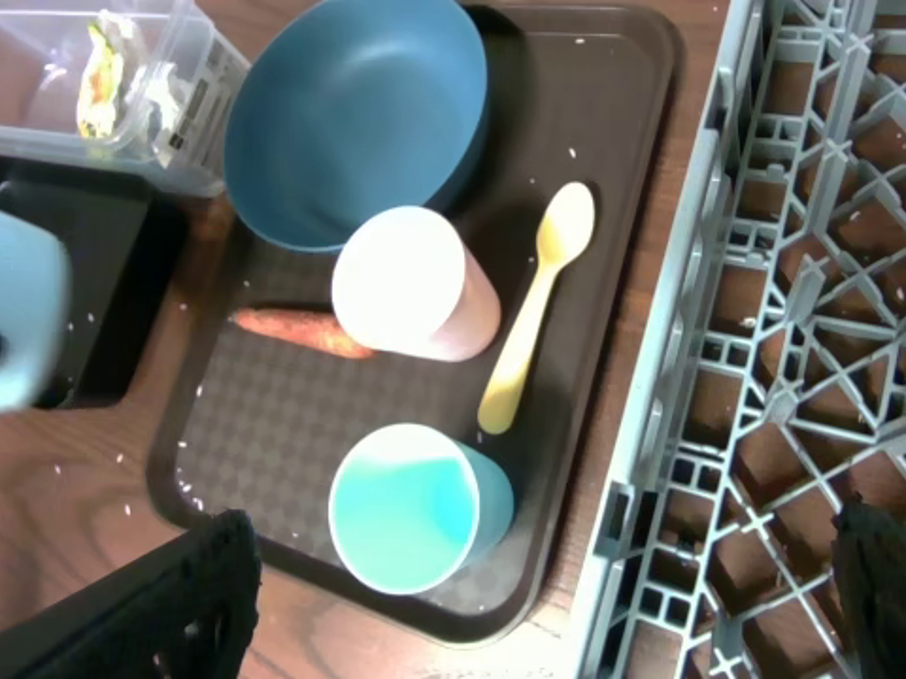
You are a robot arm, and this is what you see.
Input: In the wrist camera's frame, what's the left/right, up/down and forward/back translation from the dark blue bowl located at (357, 119) to the black tray located at (278, 404)?
A. left by 43 mm / up by 210 mm / back by 40 mm
B. right by 43 mm / down by 210 mm / back by 40 mm
C. left by 43 mm / down by 210 mm / back by 40 mm
D. right by 43 mm / up by 210 mm / back by 40 mm
Output: C. left by 43 mm / down by 210 mm / back by 40 mm
Input: Holding the camera still, in which sideways direction must the carrot located at (310, 329) be moved to be centred in the image?
A. left
B. right
Output: B. right
Input: From what you can see on screen, is the dark blue bowl located at (357, 119) up or down from the carrot located at (310, 329)?
A. up
B. down
Output: A. up
